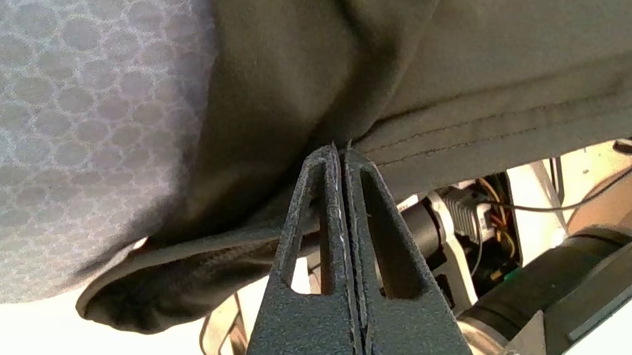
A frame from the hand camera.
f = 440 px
Prompt: i need the depth for pixel x=37, y=68
A: 1.9 in
B: 1.1 in
C: 3.4 in
D: 0.6 in
Response: C

Prompt: How far off is pixel x=134, y=127 from whoever took this picture?
A: 1.2 in
B: 4.2 in
C: 0.6 in
D: 2.2 in
Response: B

Prompt: From where the camera is, is pixel x=13, y=2 the more distant one compared to pixel x=540, y=188?
A: No
B: Yes
Response: A

Prompt: In this picture, how far from the camera is pixel x=136, y=34?
A: 2.1 in
B: 0.6 in
C: 3.6 in
D: 1.2 in
Response: C

